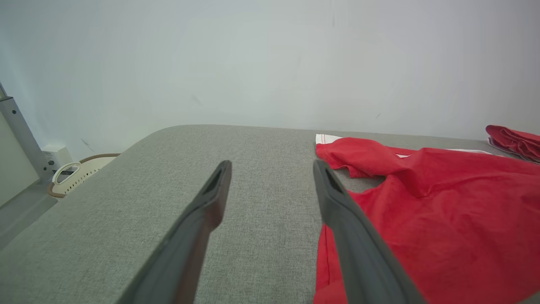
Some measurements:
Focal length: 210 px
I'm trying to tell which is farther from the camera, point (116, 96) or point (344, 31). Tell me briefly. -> Point (116, 96) is farther.
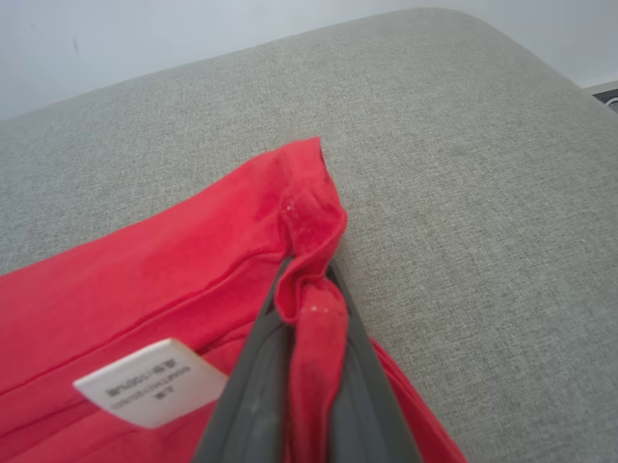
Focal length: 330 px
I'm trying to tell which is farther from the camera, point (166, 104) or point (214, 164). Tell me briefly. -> Point (166, 104) is farther.
